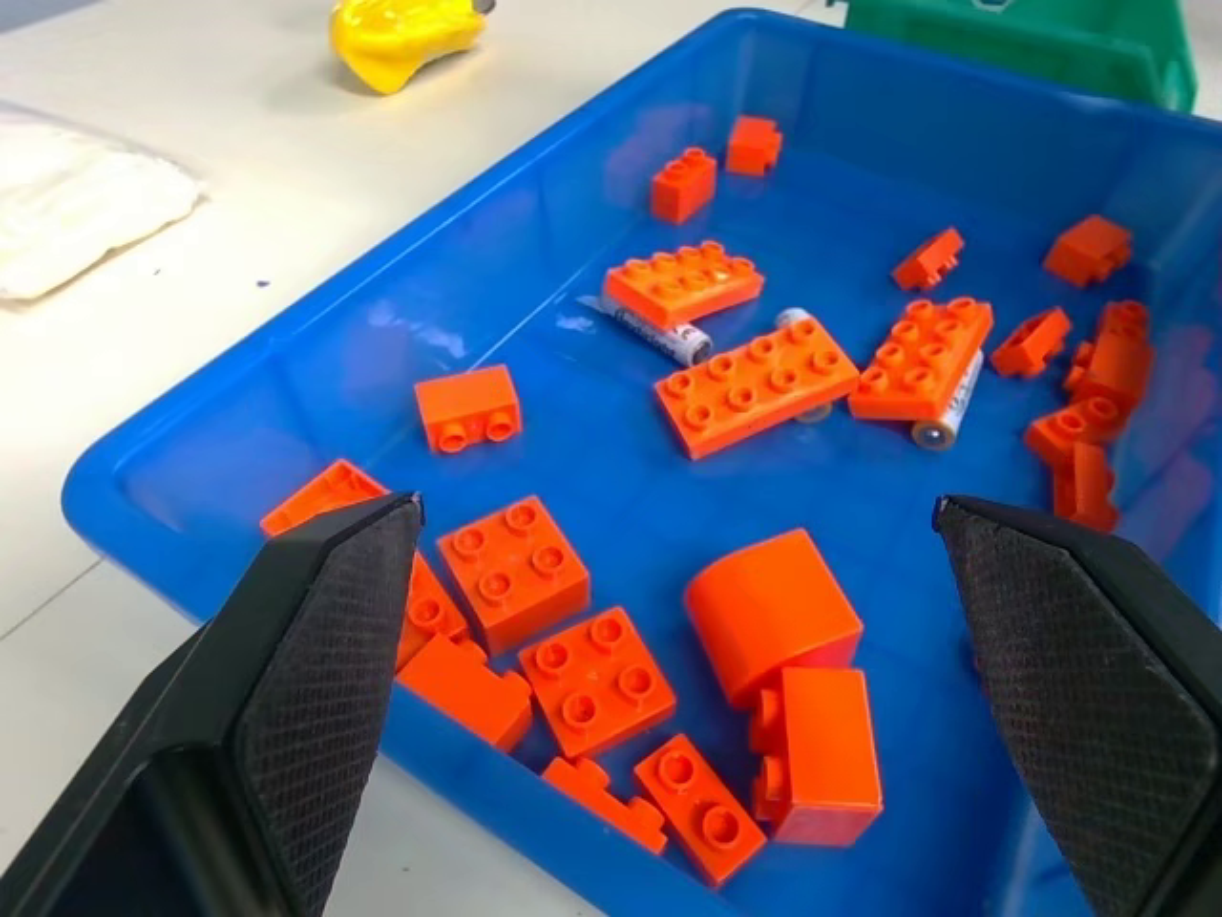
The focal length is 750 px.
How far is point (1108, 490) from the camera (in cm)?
22.1
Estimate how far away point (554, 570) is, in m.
0.192
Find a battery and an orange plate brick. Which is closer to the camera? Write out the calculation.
Battery: at (684, 342), depth ≈ 26.4 cm
Orange plate brick: at (600, 686), depth ≈ 18.2 cm
Compare the depths: 18.2 < 26.4
Closer: orange plate brick
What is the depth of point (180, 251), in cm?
32.0
